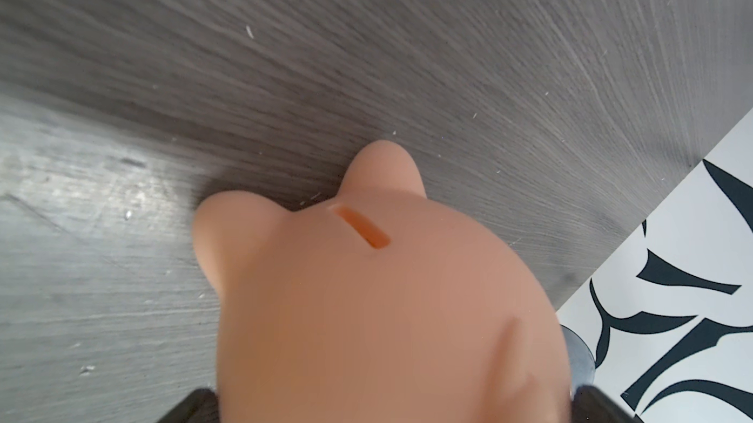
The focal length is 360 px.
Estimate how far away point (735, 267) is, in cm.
50.9
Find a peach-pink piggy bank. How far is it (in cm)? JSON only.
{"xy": [394, 361], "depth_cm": 7.8}
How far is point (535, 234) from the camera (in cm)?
31.0
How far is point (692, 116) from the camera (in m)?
0.348
